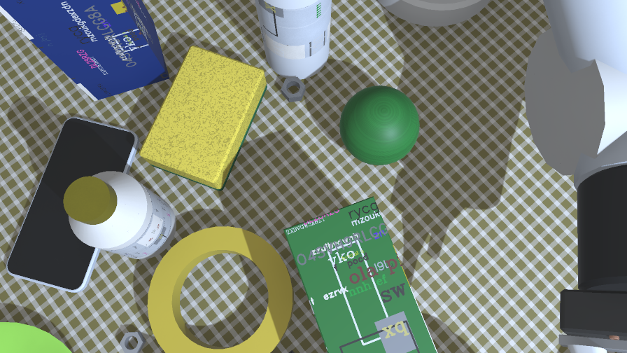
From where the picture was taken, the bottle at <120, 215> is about 14 in away.
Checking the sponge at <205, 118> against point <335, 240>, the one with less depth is point <335, 240>.
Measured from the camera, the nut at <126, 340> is 16 in away.
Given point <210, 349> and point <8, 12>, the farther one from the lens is point <210, 349>.
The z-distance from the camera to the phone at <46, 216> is 17 in.
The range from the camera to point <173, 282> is 16 in.
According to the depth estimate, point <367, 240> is 14 in from the camera.
